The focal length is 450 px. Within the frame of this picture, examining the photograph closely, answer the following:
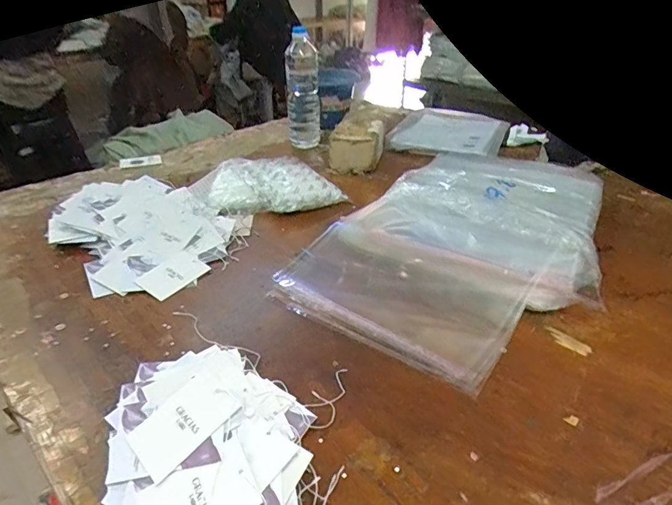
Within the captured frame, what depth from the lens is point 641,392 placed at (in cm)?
46.6

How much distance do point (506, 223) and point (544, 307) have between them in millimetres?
149

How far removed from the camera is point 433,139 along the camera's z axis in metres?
1.105

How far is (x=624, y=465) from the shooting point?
15.58 inches

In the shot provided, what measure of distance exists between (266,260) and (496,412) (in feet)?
1.274

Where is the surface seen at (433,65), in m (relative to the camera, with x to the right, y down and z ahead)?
(0.531, -1.018, 2.436)

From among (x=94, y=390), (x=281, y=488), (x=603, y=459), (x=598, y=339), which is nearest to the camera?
(x=281, y=488)

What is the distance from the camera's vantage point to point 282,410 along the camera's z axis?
1.443ft

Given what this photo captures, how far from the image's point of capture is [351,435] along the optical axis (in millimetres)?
427

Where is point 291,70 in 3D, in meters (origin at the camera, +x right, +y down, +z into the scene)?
(-0.101, -0.412, 1.013)

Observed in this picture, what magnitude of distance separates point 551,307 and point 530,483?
24.1cm

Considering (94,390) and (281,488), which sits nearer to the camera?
(281,488)

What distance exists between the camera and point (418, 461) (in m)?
0.405

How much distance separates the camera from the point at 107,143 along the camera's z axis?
1.877 metres

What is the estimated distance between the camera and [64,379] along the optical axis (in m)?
0.490

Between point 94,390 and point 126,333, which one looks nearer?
point 94,390

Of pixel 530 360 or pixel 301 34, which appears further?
pixel 301 34

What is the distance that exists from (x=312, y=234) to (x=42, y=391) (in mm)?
426

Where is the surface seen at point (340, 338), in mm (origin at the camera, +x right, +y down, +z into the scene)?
(5, 104, 544)

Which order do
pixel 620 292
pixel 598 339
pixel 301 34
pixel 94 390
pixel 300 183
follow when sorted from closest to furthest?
pixel 94 390 < pixel 598 339 < pixel 620 292 < pixel 300 183 < pixel 301 34

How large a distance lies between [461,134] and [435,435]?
882mm

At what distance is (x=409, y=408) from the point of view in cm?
45.5

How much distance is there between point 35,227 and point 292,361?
1.829 ft
